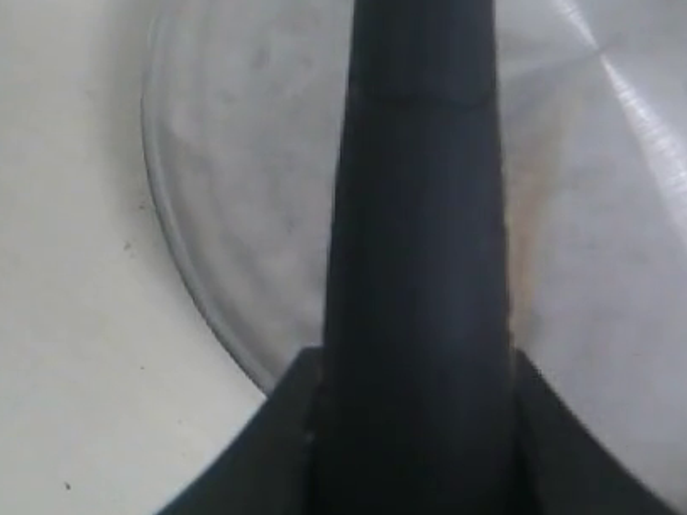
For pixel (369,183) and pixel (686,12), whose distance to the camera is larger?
pixel (686,12)
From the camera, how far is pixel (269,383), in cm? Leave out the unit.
21.7
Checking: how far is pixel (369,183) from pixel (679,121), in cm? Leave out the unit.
16.2
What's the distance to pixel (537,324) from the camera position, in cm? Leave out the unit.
21.5
